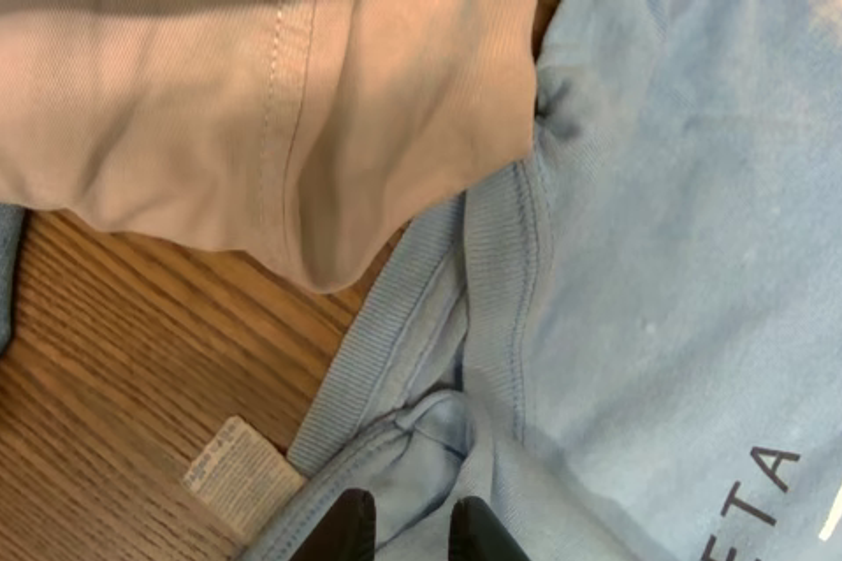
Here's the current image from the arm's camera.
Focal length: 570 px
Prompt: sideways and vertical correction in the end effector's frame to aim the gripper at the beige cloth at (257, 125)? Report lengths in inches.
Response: Left by 1.4in / up by 2.2in

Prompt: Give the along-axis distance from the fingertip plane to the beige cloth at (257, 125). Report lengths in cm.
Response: Approximately 6.3cm

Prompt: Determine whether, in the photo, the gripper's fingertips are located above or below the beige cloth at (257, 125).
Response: Below

